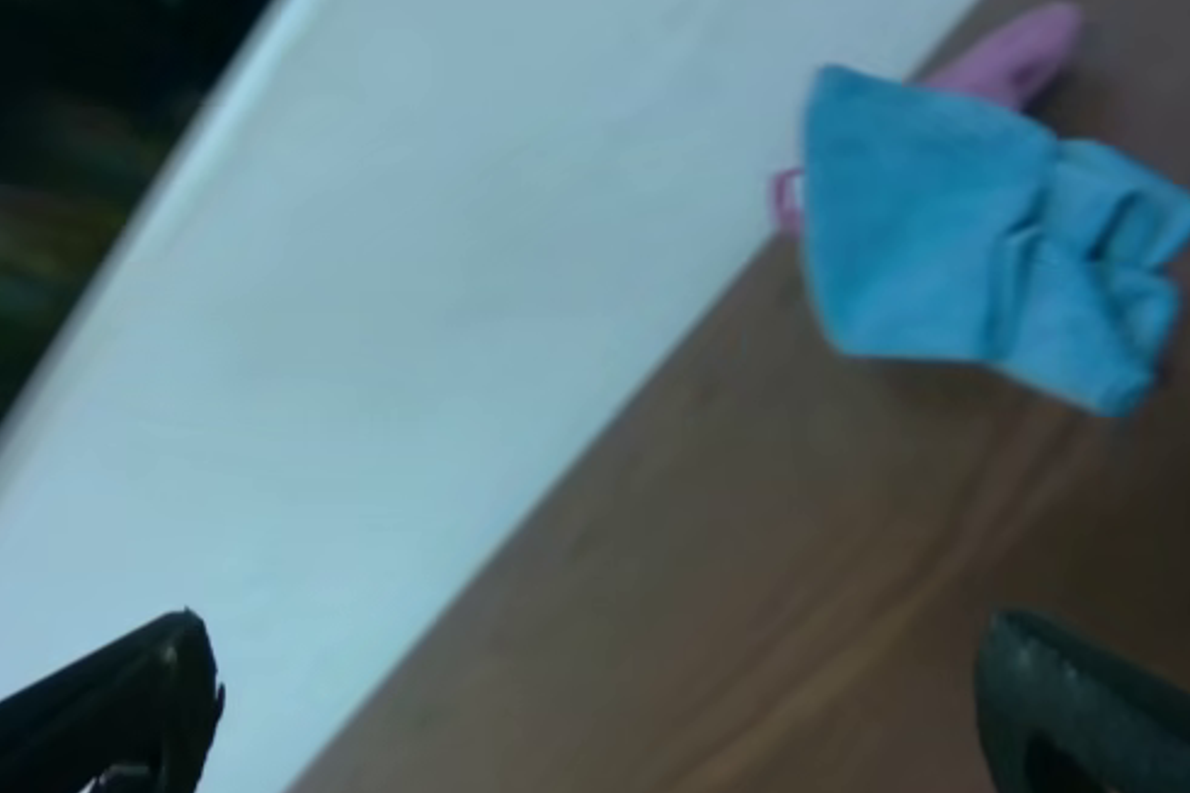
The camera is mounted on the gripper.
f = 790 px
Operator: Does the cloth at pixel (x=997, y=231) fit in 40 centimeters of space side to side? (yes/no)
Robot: yes
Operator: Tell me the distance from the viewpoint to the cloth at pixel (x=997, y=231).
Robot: 34.5 centimeters
